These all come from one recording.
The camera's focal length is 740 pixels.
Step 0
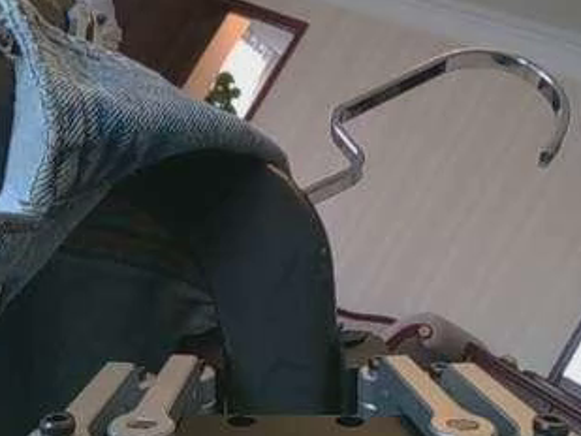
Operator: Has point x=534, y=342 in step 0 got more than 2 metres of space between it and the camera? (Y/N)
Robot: Y
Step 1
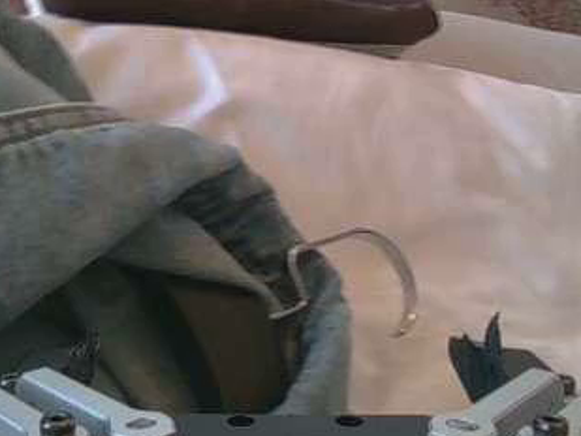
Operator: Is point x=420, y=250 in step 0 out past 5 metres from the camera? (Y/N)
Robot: N
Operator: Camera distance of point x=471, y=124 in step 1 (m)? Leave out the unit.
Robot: 0.53
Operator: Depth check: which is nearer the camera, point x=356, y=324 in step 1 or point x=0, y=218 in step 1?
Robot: point x=0, y=218 in step 1
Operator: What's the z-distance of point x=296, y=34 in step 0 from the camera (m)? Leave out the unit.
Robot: 4.76
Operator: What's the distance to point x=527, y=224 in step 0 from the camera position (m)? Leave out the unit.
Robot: 3.67
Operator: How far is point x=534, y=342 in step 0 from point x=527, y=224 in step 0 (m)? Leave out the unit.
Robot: 0.58
